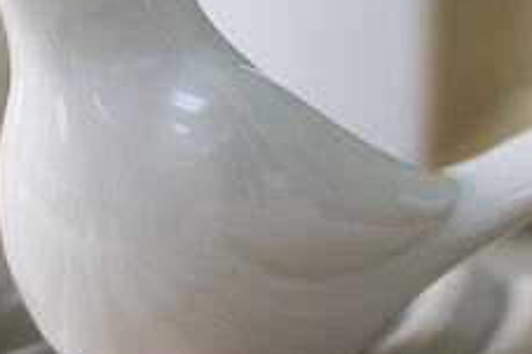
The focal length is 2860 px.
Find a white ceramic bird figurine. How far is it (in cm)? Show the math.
Location: (219, 167)
Edges: (12, 69), (444, 270)
Apparent size = sqrt((444 - 12)^2 + (270 - 69)^2) = 476 px
Physical size ≈ 8.3 cm
Distance = focal length * physical size / apparent size = 2860 * 8.3 / 476 = 49.9 cm
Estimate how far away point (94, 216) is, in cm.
49.1
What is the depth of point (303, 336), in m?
0.503
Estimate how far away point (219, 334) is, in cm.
49.6
